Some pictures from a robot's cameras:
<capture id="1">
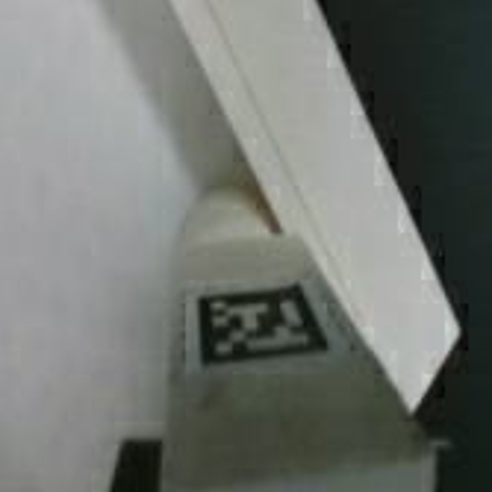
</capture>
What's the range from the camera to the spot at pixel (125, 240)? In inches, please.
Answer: That's 5.6 in.
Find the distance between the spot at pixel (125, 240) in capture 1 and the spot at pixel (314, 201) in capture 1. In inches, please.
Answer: That's roughly 2.3 in.
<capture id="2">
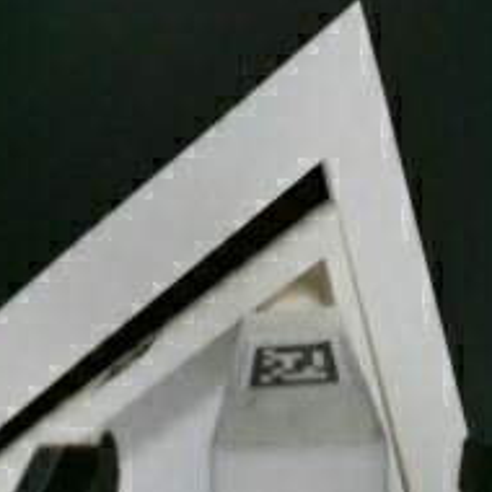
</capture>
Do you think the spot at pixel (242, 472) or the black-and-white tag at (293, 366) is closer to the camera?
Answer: That's the spot at pixel (242, 472).
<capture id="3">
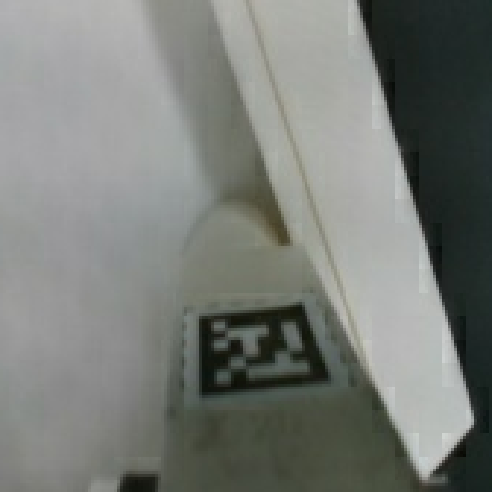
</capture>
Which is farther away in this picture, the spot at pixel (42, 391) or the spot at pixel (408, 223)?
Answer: The spot at pixel (42, 391) is further away.
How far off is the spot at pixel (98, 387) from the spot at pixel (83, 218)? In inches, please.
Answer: Around 1.2 in.
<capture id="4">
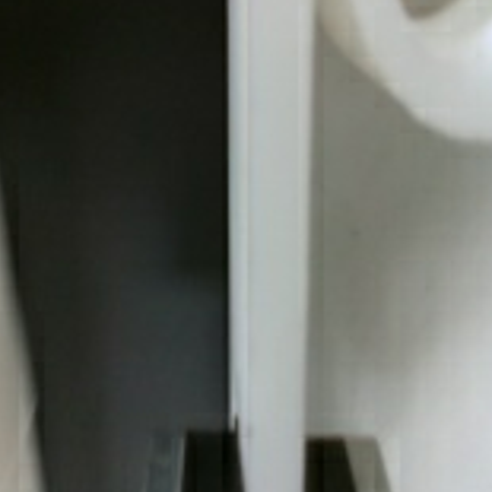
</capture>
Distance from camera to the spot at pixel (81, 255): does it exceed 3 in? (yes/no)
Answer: Yes.
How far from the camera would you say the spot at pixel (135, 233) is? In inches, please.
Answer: 4.6 in from the camera.
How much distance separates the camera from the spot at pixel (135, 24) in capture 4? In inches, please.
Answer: Its depth is about 4.2 in.
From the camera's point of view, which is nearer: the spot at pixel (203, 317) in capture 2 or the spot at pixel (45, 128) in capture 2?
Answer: Closer: the spot at pixel (203, 317) in capture 2
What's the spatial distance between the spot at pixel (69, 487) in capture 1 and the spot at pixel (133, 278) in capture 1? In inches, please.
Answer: Close to 1.7 in.
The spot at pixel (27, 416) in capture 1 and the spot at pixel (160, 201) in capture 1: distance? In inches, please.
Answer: approx 2.2 in
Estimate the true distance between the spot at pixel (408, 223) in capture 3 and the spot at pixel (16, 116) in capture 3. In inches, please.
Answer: About 4.1 in, straight-line.
